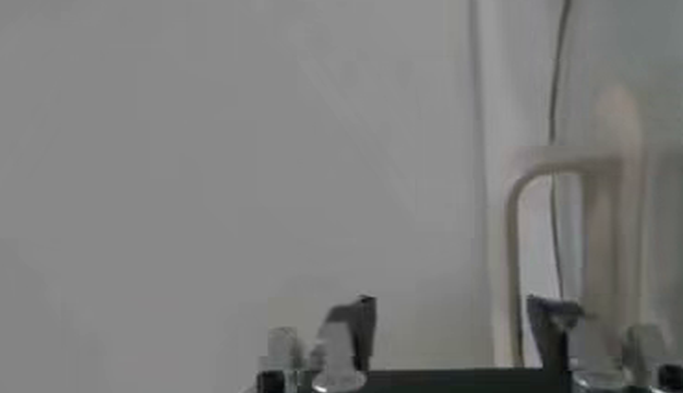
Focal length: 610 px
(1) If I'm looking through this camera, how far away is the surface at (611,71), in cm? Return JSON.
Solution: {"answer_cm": 24.1}
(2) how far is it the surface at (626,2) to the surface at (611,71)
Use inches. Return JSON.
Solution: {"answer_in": 1.2}
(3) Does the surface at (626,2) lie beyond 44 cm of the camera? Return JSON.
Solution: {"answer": false}
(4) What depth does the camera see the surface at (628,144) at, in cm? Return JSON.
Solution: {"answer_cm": 23.6}
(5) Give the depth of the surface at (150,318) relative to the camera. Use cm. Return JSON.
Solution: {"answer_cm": 61.5}
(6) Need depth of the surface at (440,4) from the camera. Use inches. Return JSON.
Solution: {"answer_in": 20.8}
